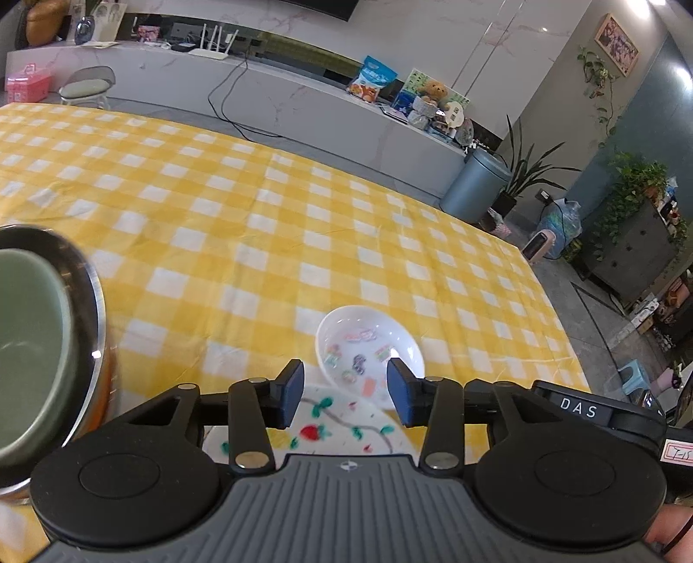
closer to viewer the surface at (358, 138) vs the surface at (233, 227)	surface at (233, 227)
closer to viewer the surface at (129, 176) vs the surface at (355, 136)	surface at (129, 176)
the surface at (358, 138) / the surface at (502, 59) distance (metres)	1.01
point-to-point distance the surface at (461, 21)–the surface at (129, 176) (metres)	1.81
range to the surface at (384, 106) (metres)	1.54
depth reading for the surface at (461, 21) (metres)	1.21
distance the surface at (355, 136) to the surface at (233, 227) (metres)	1.40
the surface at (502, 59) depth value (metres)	1.35
